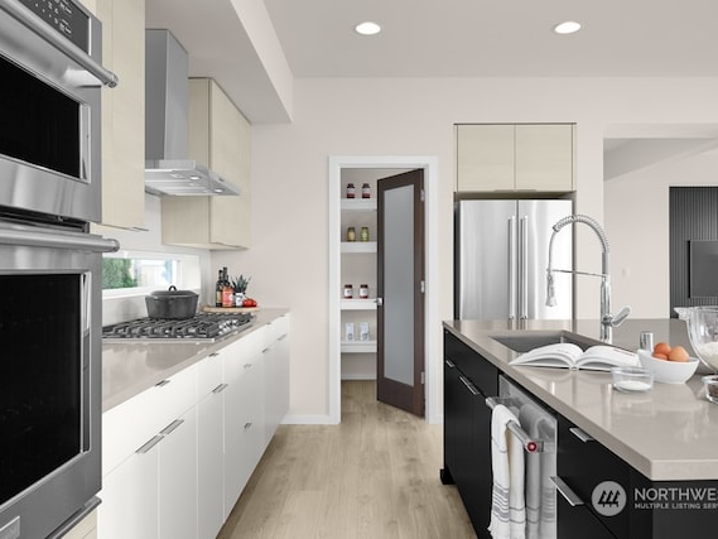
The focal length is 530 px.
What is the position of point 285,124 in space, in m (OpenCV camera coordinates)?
(-0.58, -1.15, 4.15)

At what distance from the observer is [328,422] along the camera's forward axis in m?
4.09

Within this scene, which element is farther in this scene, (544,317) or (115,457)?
(544,317)

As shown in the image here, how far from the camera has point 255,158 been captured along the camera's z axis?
4146 millimetres

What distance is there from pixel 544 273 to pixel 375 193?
208 cm

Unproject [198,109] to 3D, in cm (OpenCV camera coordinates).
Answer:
(-94, -94, 307)

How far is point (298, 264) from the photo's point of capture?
415 centimetres

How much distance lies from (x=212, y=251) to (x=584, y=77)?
3247mm

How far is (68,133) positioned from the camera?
905mm

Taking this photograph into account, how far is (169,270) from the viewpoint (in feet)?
11.1

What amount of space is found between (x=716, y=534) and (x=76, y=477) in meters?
1.05

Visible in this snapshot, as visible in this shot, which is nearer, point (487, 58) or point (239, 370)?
point (239, 370)

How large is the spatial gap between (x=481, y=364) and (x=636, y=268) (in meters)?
6.25

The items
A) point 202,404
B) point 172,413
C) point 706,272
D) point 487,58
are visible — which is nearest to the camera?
point 172,413

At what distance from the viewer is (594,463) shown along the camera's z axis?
1.02 meters

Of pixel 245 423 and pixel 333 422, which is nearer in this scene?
pixel 245 423

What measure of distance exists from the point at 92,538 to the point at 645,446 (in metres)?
1.06

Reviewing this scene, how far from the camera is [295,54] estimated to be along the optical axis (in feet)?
12.2

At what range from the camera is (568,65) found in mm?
3941

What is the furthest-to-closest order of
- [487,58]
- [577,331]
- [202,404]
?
[487,58]
[577,331]
[202,404]

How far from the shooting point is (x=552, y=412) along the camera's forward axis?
131 centimetres

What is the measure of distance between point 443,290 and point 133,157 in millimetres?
2743

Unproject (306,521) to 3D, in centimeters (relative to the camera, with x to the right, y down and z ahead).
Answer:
(-25, 118, 246)
